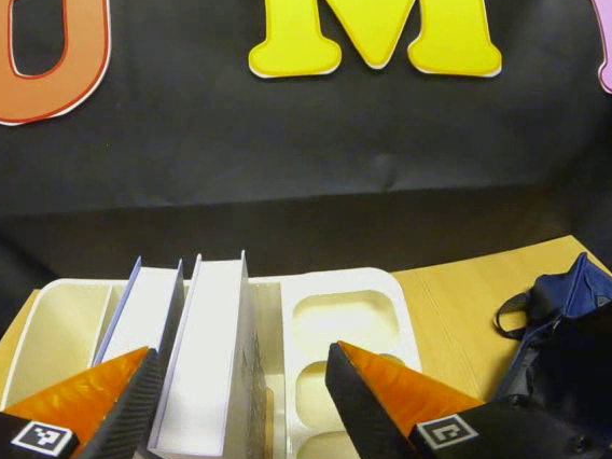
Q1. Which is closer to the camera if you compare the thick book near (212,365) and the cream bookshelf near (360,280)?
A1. Closer: the thick book

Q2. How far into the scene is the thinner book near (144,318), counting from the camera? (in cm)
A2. About 16.4 centimeters from the camera.

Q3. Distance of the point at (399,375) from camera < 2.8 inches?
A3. No.

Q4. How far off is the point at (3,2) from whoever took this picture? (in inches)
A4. Its depth is about 8.4 inches.

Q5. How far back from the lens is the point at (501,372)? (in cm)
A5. Roughly 36.5 centimeters.

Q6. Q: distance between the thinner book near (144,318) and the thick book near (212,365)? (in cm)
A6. Straight line: 5.3 centimeters.

